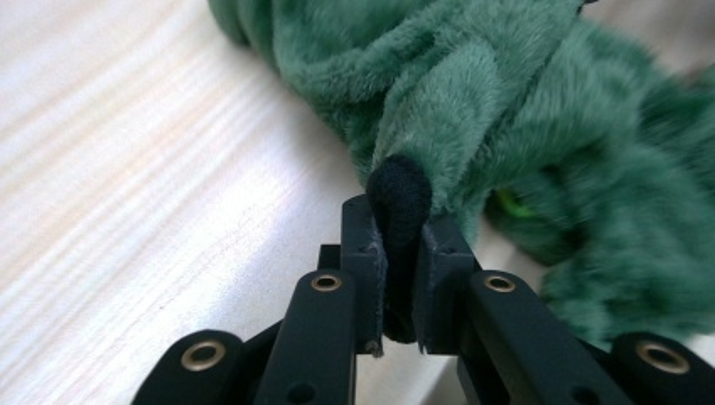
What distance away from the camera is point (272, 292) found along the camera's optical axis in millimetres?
135

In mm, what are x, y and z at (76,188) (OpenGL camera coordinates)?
(-112, 5, -145)

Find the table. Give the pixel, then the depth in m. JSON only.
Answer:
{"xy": [125, 169], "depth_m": 0.149}

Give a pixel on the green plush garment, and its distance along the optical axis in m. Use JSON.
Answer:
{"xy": [540, 127], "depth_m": 0.095}

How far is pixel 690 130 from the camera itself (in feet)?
0.40

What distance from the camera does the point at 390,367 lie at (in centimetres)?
12.9

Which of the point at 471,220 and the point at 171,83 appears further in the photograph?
the point at 171,83

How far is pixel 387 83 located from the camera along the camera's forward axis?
107 mm

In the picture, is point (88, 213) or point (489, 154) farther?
point (88, 213)

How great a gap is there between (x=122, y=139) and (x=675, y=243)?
0.21m

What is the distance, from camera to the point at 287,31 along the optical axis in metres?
0.12

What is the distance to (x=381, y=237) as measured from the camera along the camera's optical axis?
9.1cm

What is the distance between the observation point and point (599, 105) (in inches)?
3.67

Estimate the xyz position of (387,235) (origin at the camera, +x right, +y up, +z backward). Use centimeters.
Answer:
(0.8, -0.8, -9.0)

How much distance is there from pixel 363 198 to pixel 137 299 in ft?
0.30

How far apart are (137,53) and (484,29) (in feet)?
0.52

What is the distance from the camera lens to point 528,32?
9.4 cm

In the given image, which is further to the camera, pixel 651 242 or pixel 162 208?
pixel 162 208

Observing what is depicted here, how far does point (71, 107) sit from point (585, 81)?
7.70 inches
